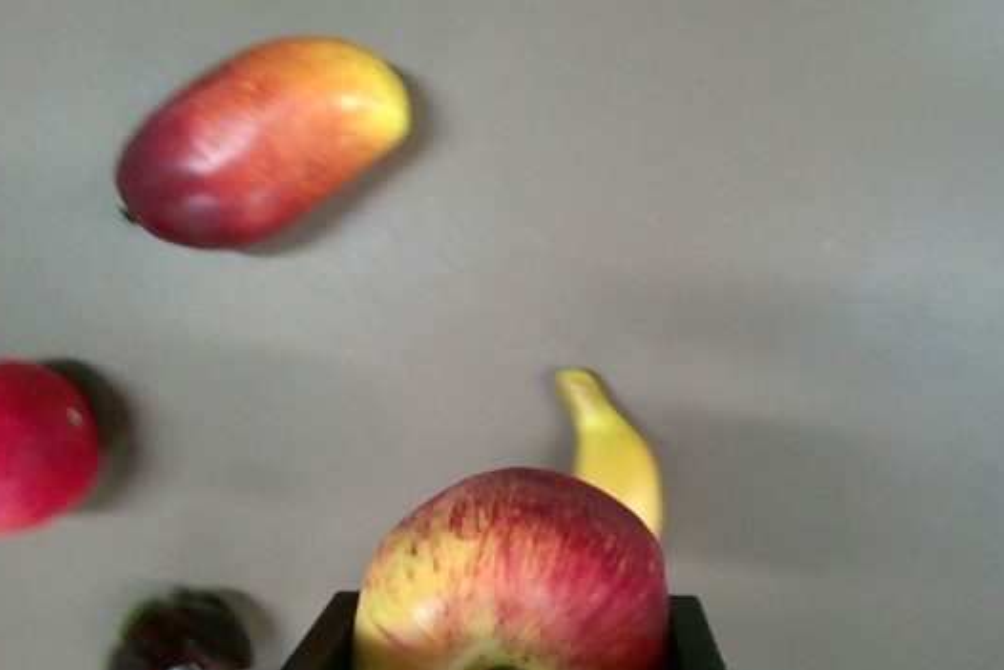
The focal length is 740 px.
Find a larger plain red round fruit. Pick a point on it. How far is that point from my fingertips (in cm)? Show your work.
Where the fingertips would meet: at (515, 652), depth ≈ 16.4 cm
Larger plain red round fruit: at (12, 445), depth ≈ 29.1 cm
Ahead = object depth − fingertip depth = 29.1 − 16.4 = 12.7 cm
Right of the fingertips ≈ -20.8 cm
Down from the fingertips ≈ -3.3 cm
Total distance = √(ahead² + right² + down²) = √(12.7² + (-20.8)² + (-3.3)²) = 24.6 cm
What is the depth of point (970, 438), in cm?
35.0
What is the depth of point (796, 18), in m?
0.325
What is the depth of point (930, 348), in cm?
34.4
